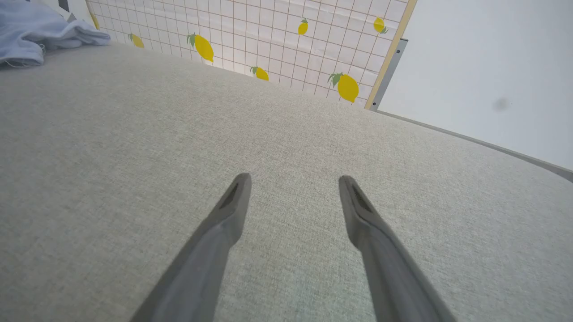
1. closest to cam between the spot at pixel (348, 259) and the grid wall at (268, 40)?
spot at pixel (348, 259)
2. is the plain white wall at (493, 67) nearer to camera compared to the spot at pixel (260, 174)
no
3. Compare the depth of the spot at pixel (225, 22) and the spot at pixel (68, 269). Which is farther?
spot at pixel (225, 22)
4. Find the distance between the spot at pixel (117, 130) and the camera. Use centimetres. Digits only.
19.2
